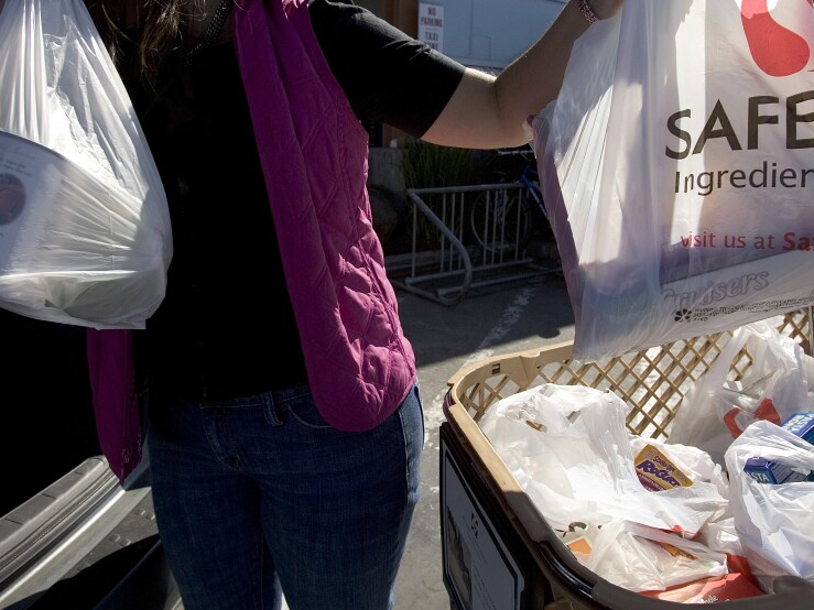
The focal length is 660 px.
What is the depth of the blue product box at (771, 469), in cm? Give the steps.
Edges: (746, 461), (807, 478)
True size ≈ 10.6 cm
Size in the image = sqrt((807 - 746)^2 + (478 - 461)^2) = 63 px
Distance = focal length * true size / size in the image = 660 * 10.6 / 63 = 111.0 cm
